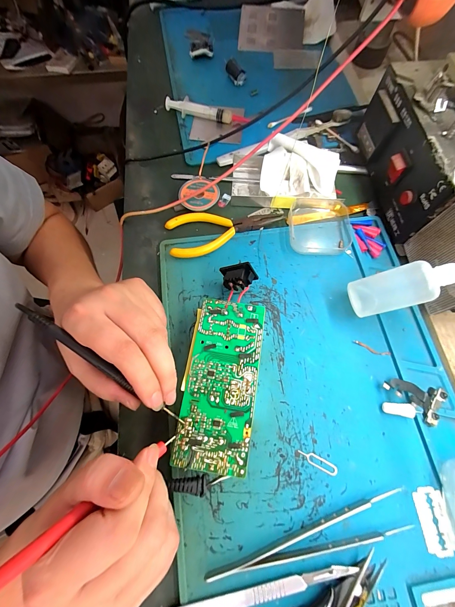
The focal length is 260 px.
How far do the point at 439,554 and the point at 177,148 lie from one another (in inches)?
18.05

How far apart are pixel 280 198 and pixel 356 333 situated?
0.537ft

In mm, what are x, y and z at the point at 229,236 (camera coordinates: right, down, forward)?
(2, -72, 274)

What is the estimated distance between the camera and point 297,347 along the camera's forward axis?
24.2 cm

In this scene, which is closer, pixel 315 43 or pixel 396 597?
pixel 396 597

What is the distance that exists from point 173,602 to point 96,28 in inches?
46.73

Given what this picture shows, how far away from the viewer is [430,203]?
22.5 centimetres

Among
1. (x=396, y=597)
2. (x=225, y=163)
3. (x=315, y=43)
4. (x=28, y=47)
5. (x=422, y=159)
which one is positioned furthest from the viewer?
(x=28, y=47)

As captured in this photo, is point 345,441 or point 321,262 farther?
point 321,262

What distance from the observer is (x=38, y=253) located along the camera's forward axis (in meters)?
0.318

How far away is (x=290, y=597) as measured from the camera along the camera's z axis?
17.8 cm

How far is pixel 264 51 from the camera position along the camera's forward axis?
0.389 meters

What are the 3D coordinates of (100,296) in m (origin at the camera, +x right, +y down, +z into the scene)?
(-0.093, -0.005, 0.188)

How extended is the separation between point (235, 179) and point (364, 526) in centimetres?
35.3

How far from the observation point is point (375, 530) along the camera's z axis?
7.61 inches

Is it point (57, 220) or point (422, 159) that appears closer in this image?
point (422, 159)

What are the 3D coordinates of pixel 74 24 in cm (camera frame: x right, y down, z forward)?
(-44.2, -80.4, 74.1)

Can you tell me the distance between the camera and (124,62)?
745mm

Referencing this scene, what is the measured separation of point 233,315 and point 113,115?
143.2 centimetres

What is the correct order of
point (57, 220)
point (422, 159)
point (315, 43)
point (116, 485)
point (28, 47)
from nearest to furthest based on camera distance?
1. point (116, 485)
2. point (422, 159)
3. point (57, 220)
4. point (315, 43)
5. point (28, 47)

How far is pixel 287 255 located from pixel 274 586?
268 millimetres

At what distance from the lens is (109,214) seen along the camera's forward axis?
1200mm

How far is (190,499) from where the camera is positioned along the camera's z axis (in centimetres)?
19.9
